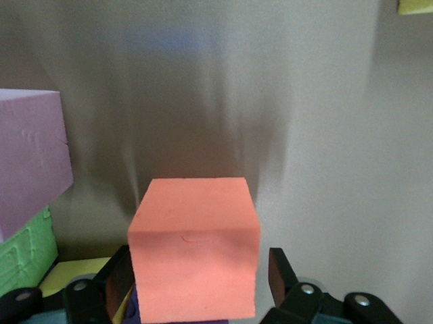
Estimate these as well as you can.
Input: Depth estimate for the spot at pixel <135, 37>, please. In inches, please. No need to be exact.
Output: 6 inches
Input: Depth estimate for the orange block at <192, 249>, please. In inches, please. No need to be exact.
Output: 5 inches
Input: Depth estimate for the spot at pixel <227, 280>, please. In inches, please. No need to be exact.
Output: 5 inches
